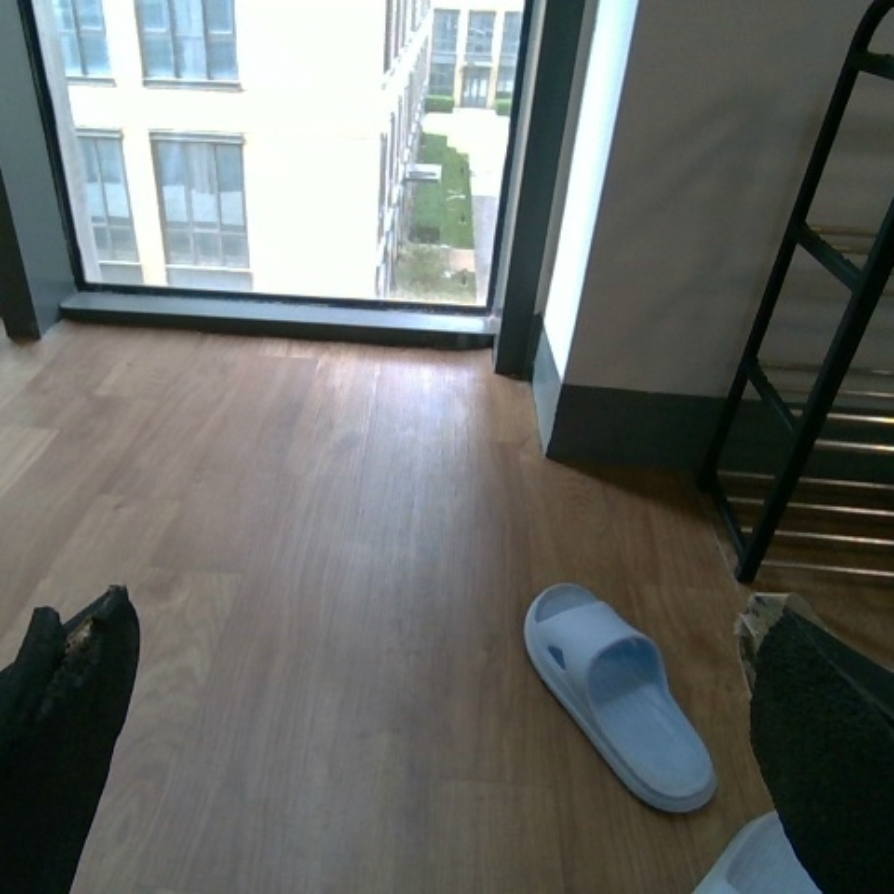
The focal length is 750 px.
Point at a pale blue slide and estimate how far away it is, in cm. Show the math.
Pixel: (596, 662)
Endpoints: (543, 591), (706, 800)
Size in pixels = √((706 − 543)² + (800 − 591)²) = 265 px
Real size ≈ 24.5 cm
Distance from the camera = focal length × real size / size in pixels = 750 × 24.5 / 265 = 69.3 cm
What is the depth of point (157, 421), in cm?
118.2
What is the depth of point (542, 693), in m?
0.734
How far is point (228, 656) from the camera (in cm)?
77.0
